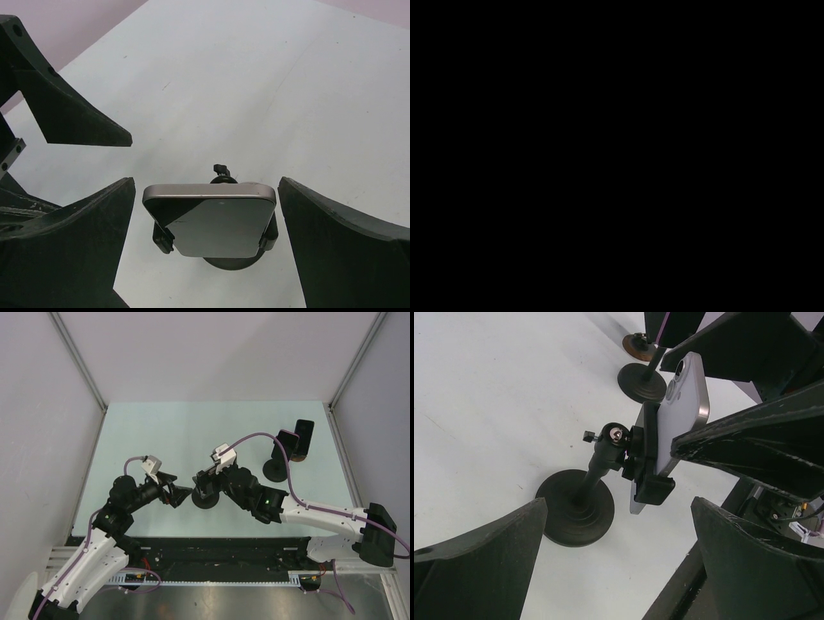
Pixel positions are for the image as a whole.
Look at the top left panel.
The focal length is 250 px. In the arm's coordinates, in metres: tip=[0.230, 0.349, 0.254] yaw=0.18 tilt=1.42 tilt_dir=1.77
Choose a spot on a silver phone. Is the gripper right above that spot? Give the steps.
Silver phone: at (217, 224)
Spot straight below the gripper: (232, 252)
Gap right in the image ≈ 0.005 m (measured parallel to the ground, though from here the point appears left of the landing spot)
Gap up in the image ≈ -0.019 m (measured parallel to the ground, though from here the point appears above the landing spot)
Image right, in the arm's axes = (cos(yaw), sin(yaw)) = (cos(0.18), sin(0.18)) = (0.984, 0.179)
Image up, in the arm's axes = (-sin(yaw), cos(yaw)) = (-0.179, 0.984)
Move = gap right * image right + gap up * image up = 0.005 * (0.984, 0.179) + (-0.019) * (-0.179, 0.984) = (0.008, -0.018) m
Target = tip + move = (0.230, 0.349) + (0.008, -0.018) = (0.238, 0.331) m
Length of the move = sqrt(0.008^2 + (-0.018)^2) = 0.01970 m
Lined up (within 0.02 m)? 0.01970 < 0.02, so yes
